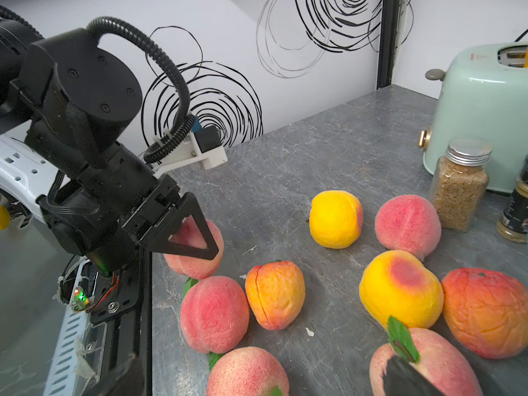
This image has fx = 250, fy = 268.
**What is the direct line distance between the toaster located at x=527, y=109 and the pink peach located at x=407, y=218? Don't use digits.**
Nineteen centimetres

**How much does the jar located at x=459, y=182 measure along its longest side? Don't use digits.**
Eleven centimetres

